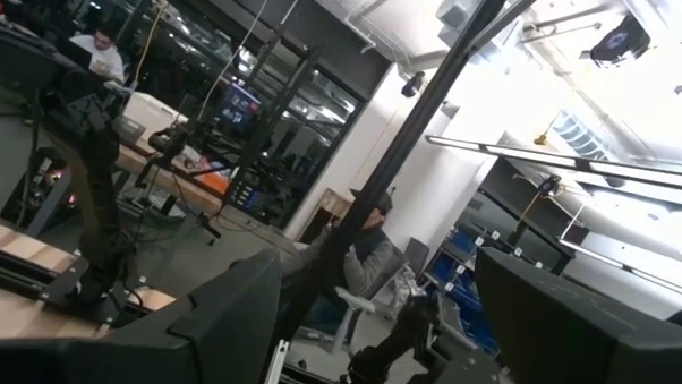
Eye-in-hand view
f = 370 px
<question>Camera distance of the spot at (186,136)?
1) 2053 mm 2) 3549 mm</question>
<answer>1</answer>
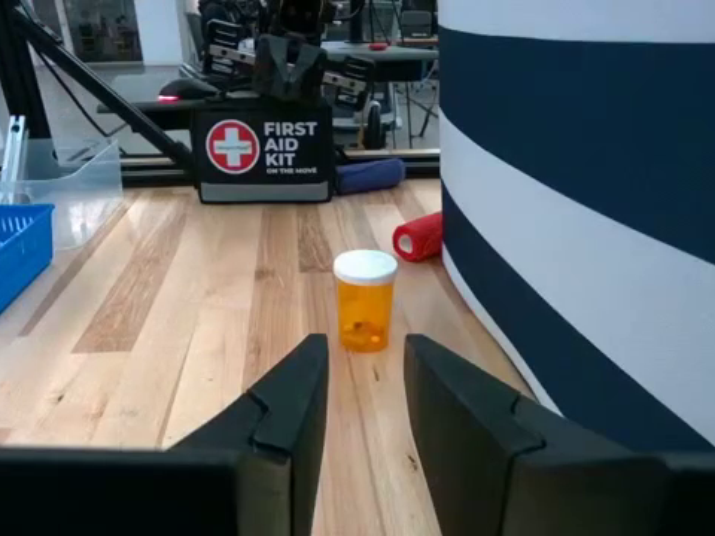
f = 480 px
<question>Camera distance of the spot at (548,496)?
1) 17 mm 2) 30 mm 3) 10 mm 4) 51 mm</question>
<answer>4</answer>
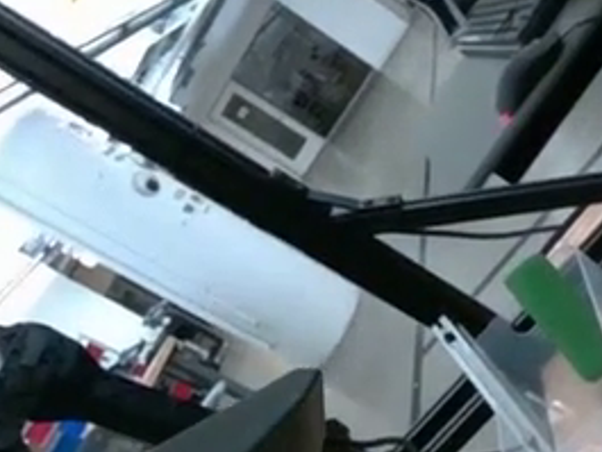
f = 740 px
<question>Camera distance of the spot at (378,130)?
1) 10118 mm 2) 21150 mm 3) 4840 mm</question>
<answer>3</answer>
